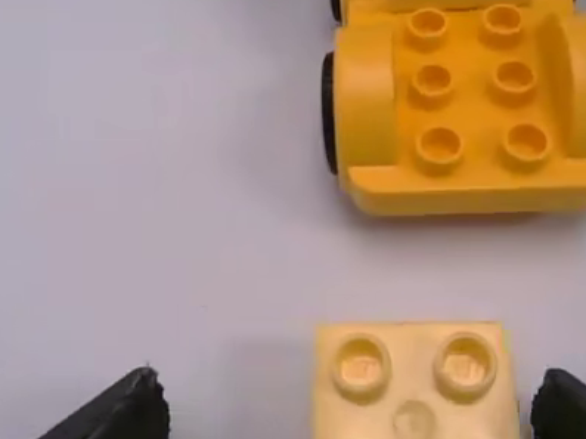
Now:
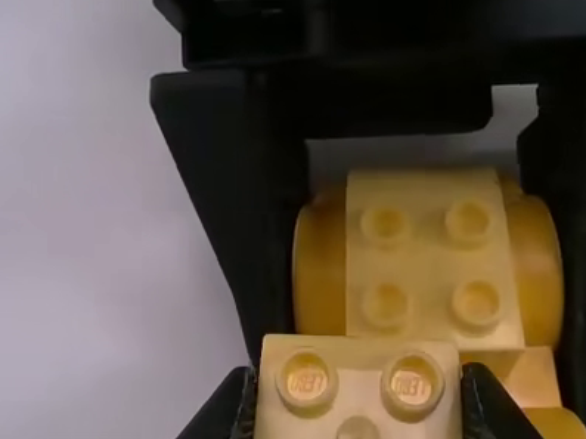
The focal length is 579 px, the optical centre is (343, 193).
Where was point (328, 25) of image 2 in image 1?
out of view
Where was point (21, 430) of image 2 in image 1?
[112, 101]
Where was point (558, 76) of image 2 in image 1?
moved
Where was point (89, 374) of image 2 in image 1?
[170, 63]
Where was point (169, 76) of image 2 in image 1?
moved
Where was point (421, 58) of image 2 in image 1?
out of view
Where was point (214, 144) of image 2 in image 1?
out of view
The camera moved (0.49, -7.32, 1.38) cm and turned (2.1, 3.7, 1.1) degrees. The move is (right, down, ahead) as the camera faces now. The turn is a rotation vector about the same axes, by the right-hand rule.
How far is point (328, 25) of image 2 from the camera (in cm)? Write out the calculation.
Match in image 1: out of view, so can't triangulate
Estimated depth ≈ 10.1 cm
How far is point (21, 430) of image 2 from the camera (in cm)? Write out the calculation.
Match in image 1: (112, 101)
Lens distortion: small
Without the rotation = (112, 101) rotated by (-2.1, -3.7, -1.1) degrees = (67, 125)
Parallax in y = 125 - 430 = -305 px
Pixels from centre = 125 - 193 = -68 px
Depth = (focal length · move down - pixels from centre · move ahead) / parallax = (579 · (-7.32) - (-68) · 1.38) / (-305) = (-4238.28 - (-93.84)) / (-305) = -4144.44 / (-305) = 13.6 cm
